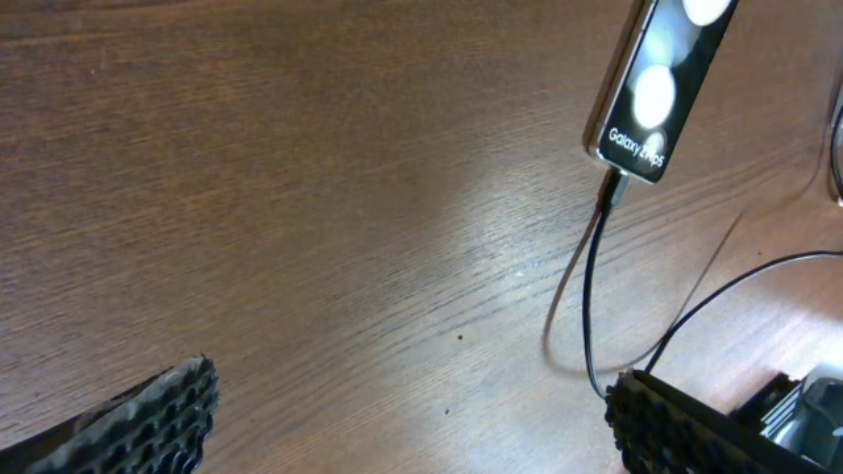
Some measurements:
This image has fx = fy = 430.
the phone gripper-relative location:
6 inches right; 3 inches up; 8 inches forward
